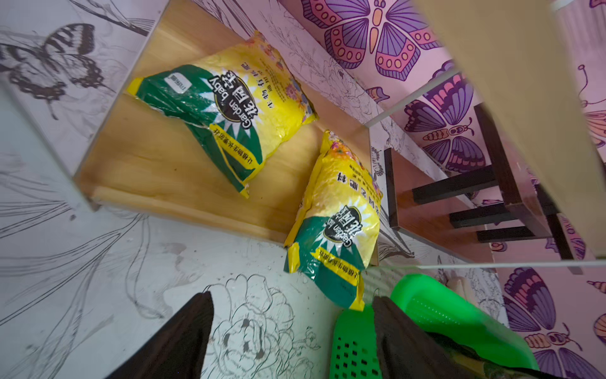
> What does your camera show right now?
Two yellow and green packets lie on a tan surface, with a green plastic basket and butterfly-patterned coverings around them.
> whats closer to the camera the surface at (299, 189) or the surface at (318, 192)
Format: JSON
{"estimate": "surface at (318, 192)"}
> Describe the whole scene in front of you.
Two yellow and green packets with white lettering rest on a tan surface, and one of them hangs over its edge. A bright green plastic basket is at the lower right, near a dark reddish-brown slatted object. The surroundings are covered in pink and white patterns with butterflies and flowers, and two dark gripper fingers reach in from the bottom.
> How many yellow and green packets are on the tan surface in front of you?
There are two packets.
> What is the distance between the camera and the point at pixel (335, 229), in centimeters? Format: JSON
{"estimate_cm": 18.0}
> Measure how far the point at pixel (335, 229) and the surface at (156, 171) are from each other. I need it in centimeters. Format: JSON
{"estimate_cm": 14.1}
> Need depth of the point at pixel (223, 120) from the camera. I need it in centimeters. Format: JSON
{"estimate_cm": 16.8}
